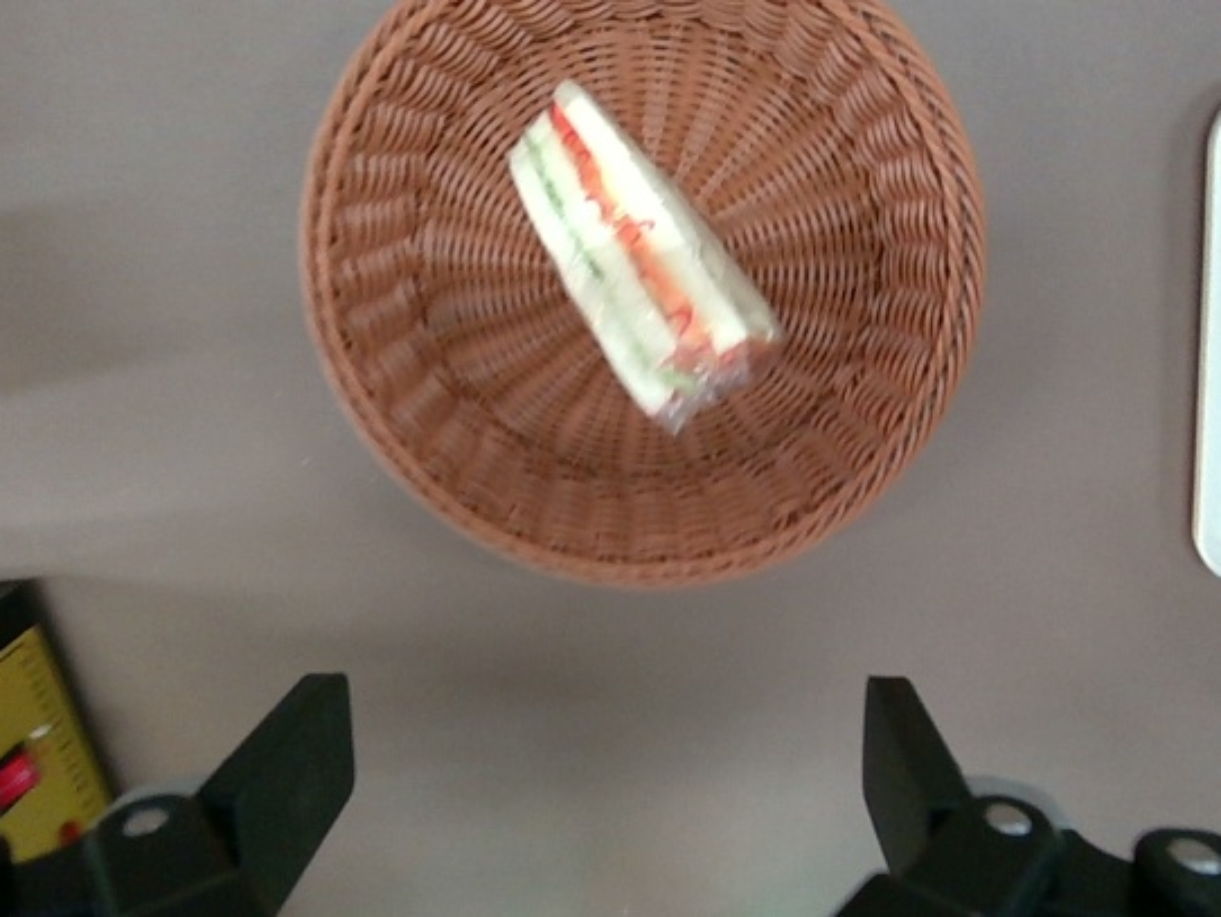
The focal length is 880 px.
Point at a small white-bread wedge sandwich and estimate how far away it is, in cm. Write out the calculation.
Position in the image: (676, 316)
Endpoints: (573, 297), (690, 205)
Size in the image = sqrt((690 - 573)^2 + (297 - 205)^2) = 149 px
Actual size: about 5.7 cm
Distance from the camera = focal length * actual size / size in the image = 880 * 5.7 / 149 = 33.7 cm
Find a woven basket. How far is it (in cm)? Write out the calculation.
Position in the image: (751, 64)
Endpoints: (302, 244), (981, 244)
Size in the image = 981 - 302 = 679 px
Actual size: about 28.7 cm
Distance from the camera = focal length * actual size / size in the image = 880 * 28.7 / 679 = 37.2 cm
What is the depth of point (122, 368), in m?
0.447
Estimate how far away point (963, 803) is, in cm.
10.8
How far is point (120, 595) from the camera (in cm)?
49.2
